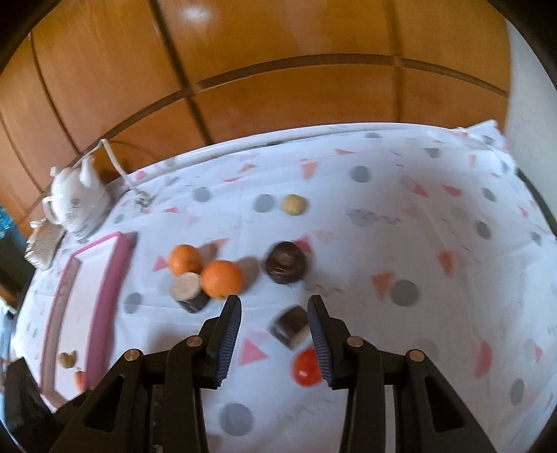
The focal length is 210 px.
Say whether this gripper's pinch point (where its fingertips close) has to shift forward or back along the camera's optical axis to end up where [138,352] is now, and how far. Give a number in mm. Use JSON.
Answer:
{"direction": "back", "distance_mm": 65}

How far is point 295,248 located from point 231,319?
12.1cm

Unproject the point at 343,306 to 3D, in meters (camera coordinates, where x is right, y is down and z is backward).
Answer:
(0.063, 0.058, -0.181)

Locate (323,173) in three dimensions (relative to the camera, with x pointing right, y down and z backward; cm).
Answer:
(6.8, -9.5, -27.8)

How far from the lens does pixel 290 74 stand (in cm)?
28.4

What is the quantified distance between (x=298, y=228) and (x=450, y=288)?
18.6cm

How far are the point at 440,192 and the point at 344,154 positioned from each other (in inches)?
6.07

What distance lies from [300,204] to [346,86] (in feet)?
0.83

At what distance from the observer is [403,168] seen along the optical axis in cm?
25.8

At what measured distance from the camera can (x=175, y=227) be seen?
292mm

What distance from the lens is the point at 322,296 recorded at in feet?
0.63

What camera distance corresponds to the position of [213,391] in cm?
15.0

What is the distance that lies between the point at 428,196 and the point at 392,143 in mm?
139

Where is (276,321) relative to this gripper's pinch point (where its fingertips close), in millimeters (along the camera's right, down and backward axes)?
(1, 23, -26)

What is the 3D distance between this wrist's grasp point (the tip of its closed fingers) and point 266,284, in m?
0.08

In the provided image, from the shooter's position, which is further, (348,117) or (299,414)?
(348,117)

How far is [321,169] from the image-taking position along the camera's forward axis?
27.6cm

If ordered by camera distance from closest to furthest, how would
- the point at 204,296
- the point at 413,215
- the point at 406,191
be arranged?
the point at 204,296 → the point at 413,215 → the point at 406,191

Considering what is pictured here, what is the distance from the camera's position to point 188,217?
301mm

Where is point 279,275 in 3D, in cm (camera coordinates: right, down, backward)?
(0.5, 3.1, -19.9)

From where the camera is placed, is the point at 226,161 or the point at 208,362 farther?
the point at 226,161

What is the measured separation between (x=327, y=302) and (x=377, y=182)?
183 millimetres

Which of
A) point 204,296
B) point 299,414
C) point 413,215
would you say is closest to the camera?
point 299,414

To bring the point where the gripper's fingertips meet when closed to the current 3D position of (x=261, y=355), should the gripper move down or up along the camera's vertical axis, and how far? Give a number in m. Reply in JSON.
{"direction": "down", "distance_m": 0.060}

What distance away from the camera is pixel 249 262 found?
0.767 feet

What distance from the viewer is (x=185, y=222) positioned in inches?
11.67

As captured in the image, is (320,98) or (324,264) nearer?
(324,264)
